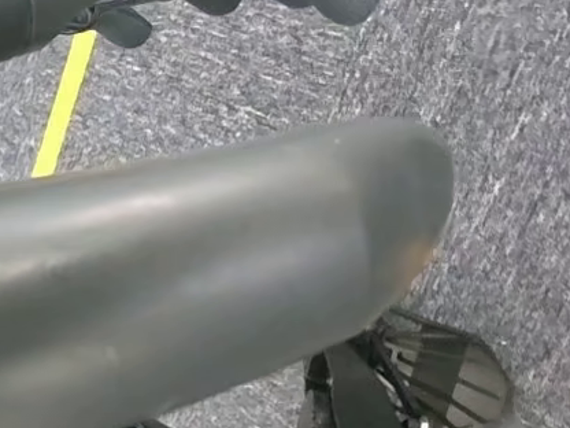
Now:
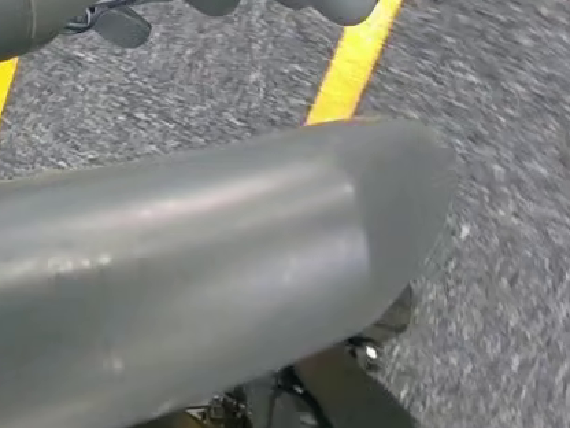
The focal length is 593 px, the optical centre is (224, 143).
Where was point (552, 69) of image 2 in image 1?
out of view
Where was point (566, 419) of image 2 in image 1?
out of view
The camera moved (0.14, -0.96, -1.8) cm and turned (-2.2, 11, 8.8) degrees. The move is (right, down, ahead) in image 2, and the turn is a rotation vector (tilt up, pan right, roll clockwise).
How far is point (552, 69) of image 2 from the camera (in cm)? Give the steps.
Match in image 1: out of view, so can't triangulate
Estimated depth: about 30.0 cm
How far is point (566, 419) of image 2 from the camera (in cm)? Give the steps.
Match in image 1: out of view, so can't triangulate
Estimated depth: about 30.1 cm
